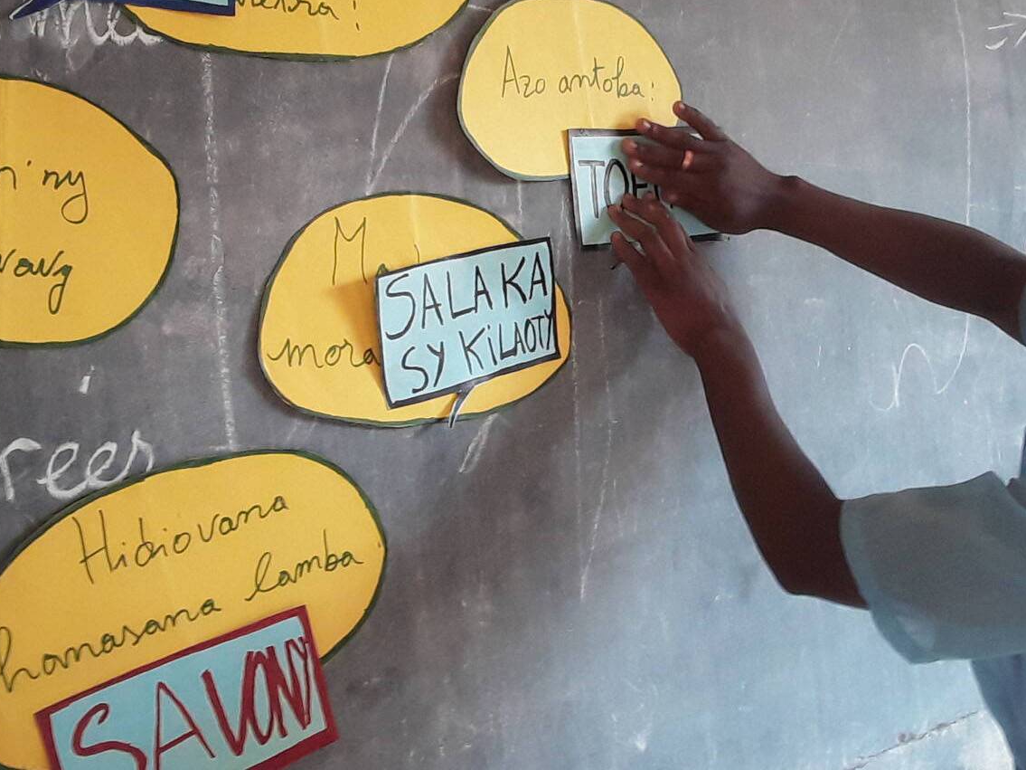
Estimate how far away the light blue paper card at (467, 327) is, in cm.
81.7
